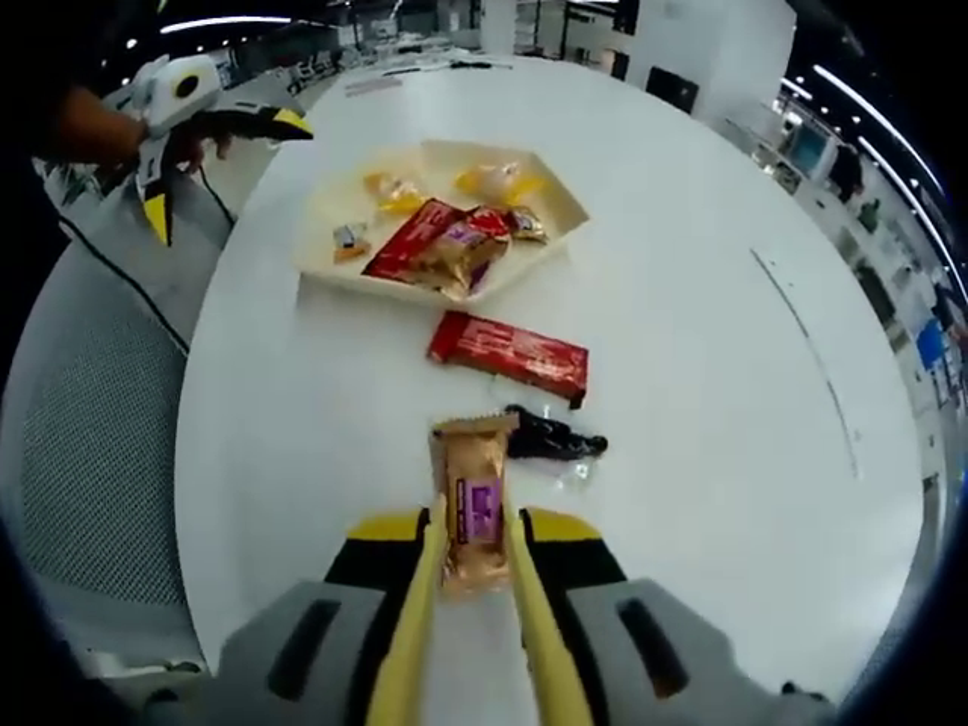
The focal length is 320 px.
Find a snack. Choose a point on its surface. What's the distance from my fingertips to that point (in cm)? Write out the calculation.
Where the fingertips would meet: pixel (504, 499), depth ~ 12.8 cm
Snack: pixel (489, 347), depth ~ 16.5 cm
Ahead = object depth - fingertip depth = 16.5 - 12.8 = 3.7 cm
Right of the fingertips ~ -0.6 cm
Down from the fingertips ~ -6.7 cm
Total distance = sqrt(ahead**2 + right**2 + down**2) = sqrt(3.7**2 + (-0.6)**2 + (-6.7)**2) = 7.7 cm
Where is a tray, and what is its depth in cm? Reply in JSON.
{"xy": [341, 200], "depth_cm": 22.9}
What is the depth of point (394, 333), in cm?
18.4
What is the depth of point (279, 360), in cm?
17.5
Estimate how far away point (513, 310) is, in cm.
19.4
